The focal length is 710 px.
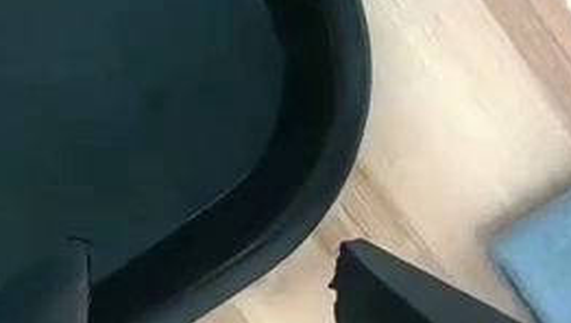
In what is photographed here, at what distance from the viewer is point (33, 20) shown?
0.207 m

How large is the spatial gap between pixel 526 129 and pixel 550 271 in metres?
0.045

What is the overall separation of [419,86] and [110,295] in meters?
0.113

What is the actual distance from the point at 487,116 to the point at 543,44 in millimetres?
26

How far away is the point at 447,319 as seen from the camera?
0.083 metres

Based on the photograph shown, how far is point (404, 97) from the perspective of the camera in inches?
8.80

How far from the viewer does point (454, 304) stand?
88 millimetres

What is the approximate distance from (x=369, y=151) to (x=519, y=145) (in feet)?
0.147

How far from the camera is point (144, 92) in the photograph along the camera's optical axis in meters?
0.214

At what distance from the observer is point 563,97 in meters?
0.228

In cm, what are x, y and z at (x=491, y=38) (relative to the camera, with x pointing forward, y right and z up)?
(22.4, 6.0, 3.7)

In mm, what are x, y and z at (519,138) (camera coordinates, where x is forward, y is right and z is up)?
(228, 69, 7)

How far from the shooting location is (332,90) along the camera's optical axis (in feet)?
0.664

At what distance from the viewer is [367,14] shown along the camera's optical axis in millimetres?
220

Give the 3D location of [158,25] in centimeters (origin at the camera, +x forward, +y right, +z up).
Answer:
(21.3, -3.9, 4.1)

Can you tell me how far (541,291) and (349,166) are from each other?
7.8 cm

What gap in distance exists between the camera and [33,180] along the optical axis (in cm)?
21.1
